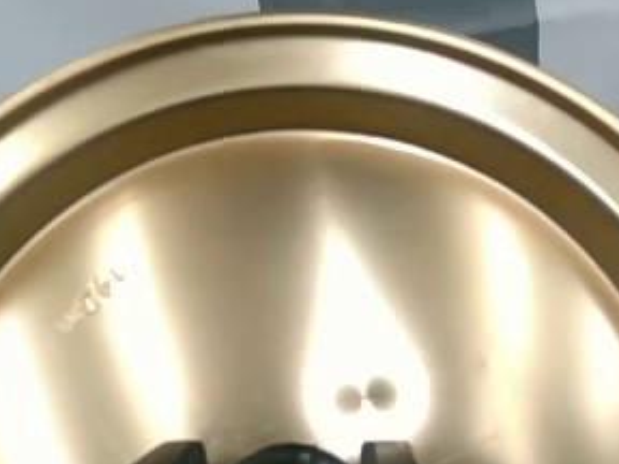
distant one of the spot at (x=405, y=7), the spot at (x=226, y=59) = The spot at (x=405, y=7)
the spot at (x=108, y=276) range from camera = 6.5 inches
point-to-point distance the spot at (x=263, y=340)–the spot at (x=405, y=7) = 13.8 inches
Euclidean distance the spot at (x=166, y=261) to the spot at (x=108, y=276) = 0.5 inches
camera depth of the spot at (x=89, y=155) = 6.5 inches
